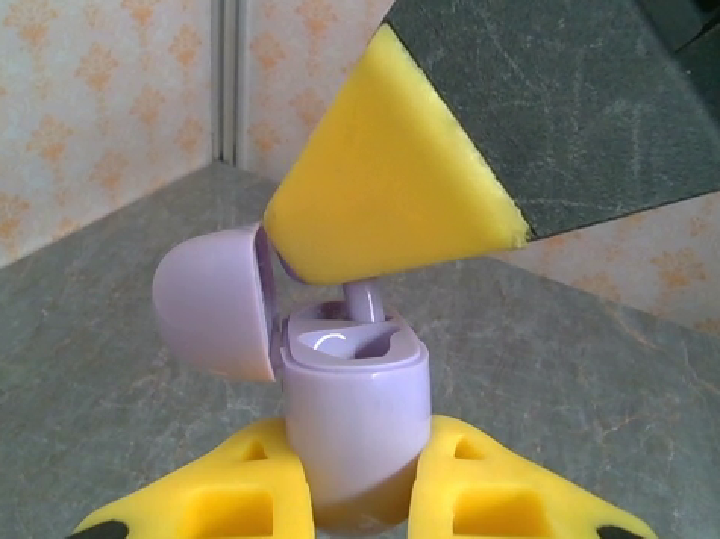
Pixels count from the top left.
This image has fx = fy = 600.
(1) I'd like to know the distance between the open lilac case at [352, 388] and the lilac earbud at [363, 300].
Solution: 0.9 in
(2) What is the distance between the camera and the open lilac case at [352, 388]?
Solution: 2.9 in
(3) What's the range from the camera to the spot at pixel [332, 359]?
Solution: 3.1 in
